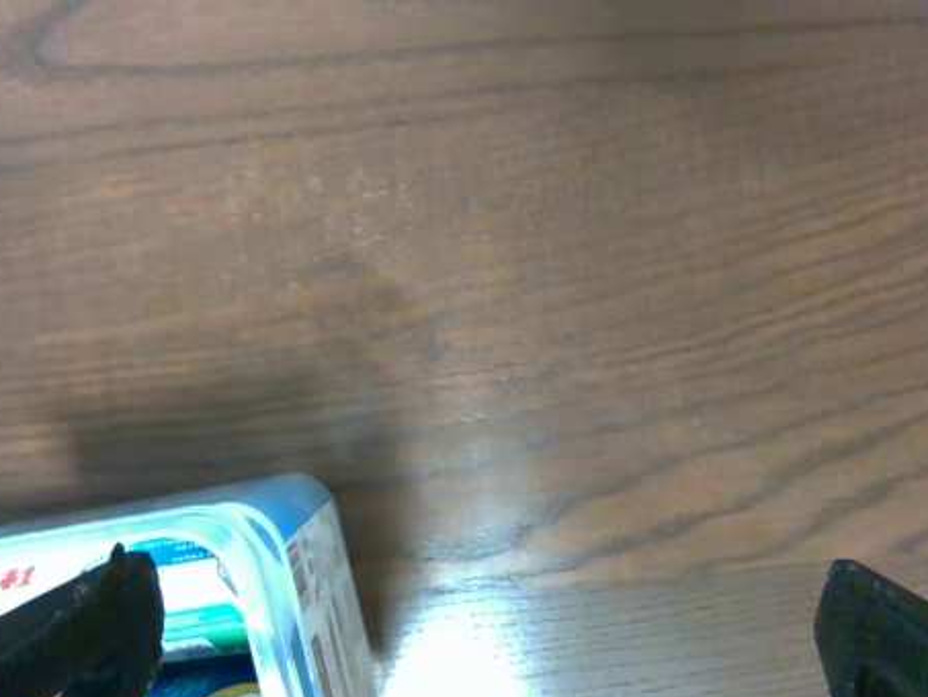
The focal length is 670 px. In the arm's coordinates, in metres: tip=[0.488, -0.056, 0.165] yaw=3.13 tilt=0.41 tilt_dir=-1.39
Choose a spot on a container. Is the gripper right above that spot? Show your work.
Container: pixel (240, 542)
Going straight down, the gripper lands at: (525, 444)
Error right in the image: about -0.077 m
Error up in the image: about -0.017 m
Image right, in the arm's axes = (cos(yaw), sin(yaw)) = (cos(3.13), sin(3.13)) = (-1.000, 0.012)
Image up, in the arm's axes = (-sin(yaw), cos(yaw)) = (-0.012, -1.000)
Move = error right * image right + error up * image up = -0.077 * (-1.000, 0.012) + (-0.017) * (-0.012, -1.000) = (0.077, 0.016) m
Goal = tip + move = (0.488, -0.056) + (0.077, 0.016) = (0.565, -0.040) m
Length of the move = sqrt(0.077^2 + 0.016^2) = 0.079 m
Lined up (within 0.02 m)? 0.079 >= 0.02, so no
